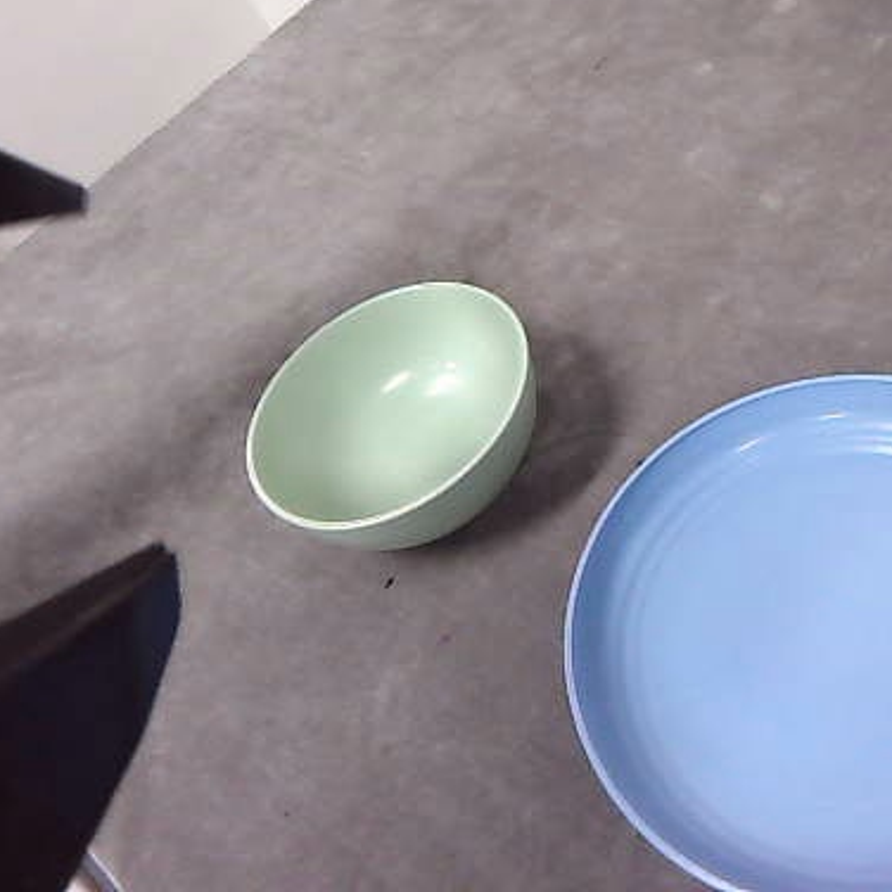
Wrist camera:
**Would the green bowl seen at (394, 423) go between two walls 30 centimetres apart? Write 1 for yes and 0 for no.**
1

**How far from the camera would you say the blue plate seen at (779, 703) is? Round it. Spell it out.**
Thirty-seven centimetres

